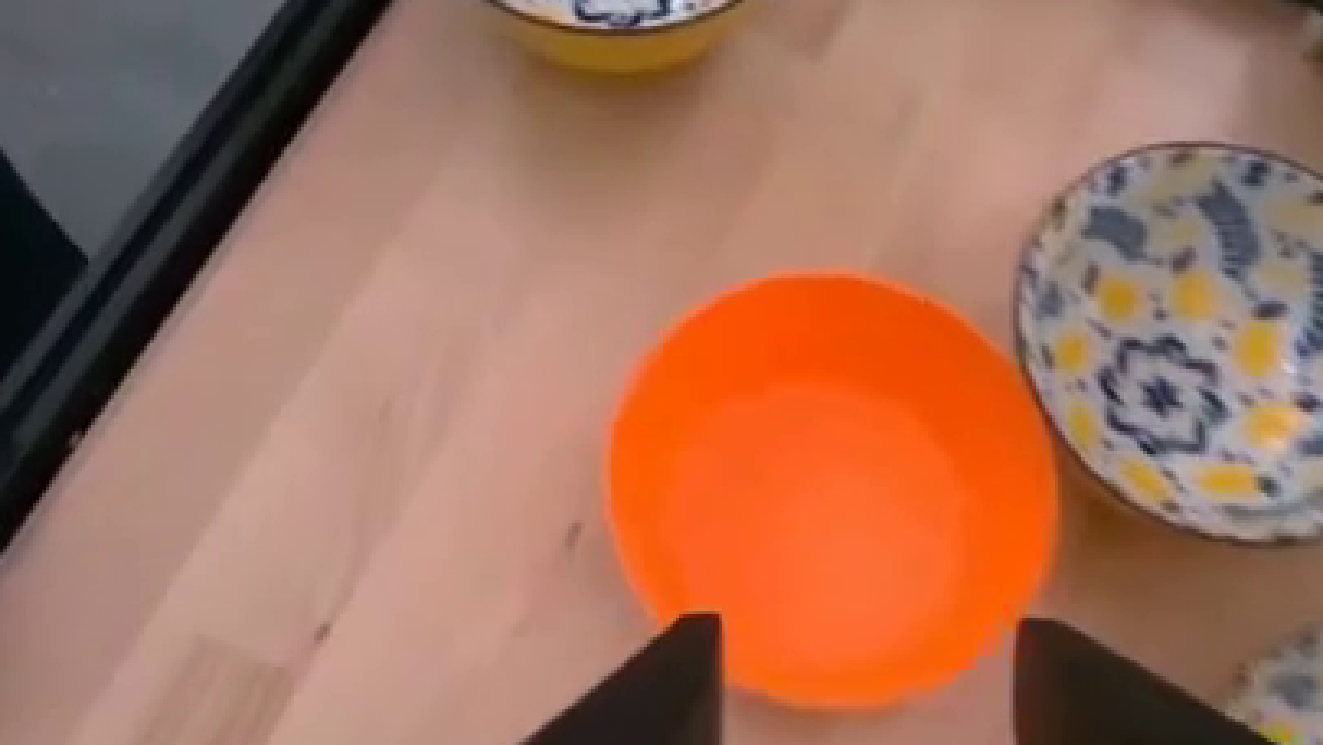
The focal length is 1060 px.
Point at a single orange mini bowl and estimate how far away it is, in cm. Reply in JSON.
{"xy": [834, 530], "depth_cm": 31.6}
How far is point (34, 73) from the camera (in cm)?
120.8
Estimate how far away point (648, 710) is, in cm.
8.2
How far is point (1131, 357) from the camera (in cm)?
33.6
